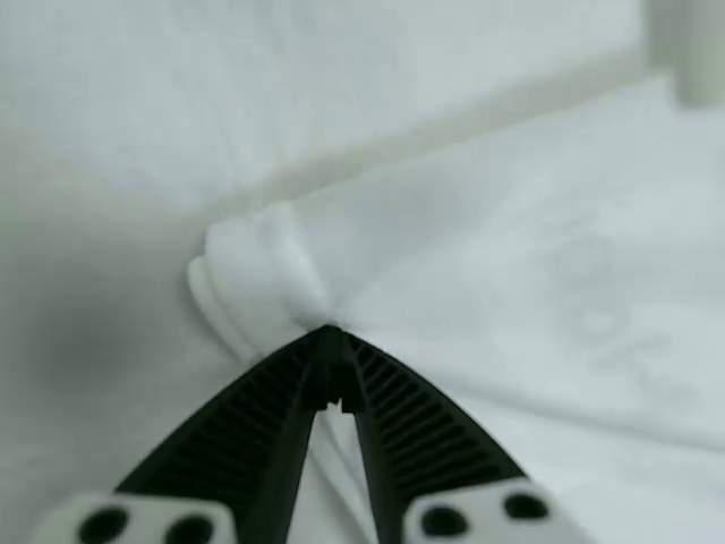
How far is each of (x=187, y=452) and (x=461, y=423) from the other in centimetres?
5.0

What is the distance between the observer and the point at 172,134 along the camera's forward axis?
0.124m

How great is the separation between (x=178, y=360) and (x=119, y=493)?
0.069m

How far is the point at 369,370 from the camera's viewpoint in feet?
0.382

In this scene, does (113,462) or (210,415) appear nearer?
(210,415)

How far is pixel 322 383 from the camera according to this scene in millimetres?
119

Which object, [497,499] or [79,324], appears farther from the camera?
[79,324]

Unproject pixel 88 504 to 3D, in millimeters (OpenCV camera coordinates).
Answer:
(-39, 33, 74)

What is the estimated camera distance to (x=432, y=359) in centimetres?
14.4

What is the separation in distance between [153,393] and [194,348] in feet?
0.056

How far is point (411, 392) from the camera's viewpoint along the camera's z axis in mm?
108

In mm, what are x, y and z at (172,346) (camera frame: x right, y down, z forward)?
(-53, 21, 144)

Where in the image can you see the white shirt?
(488, 282)

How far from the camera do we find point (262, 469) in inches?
3.36

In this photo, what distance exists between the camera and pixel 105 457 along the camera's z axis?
14.6 cm

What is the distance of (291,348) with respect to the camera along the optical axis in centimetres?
12.2

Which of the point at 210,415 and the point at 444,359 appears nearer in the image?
the point at 210,415
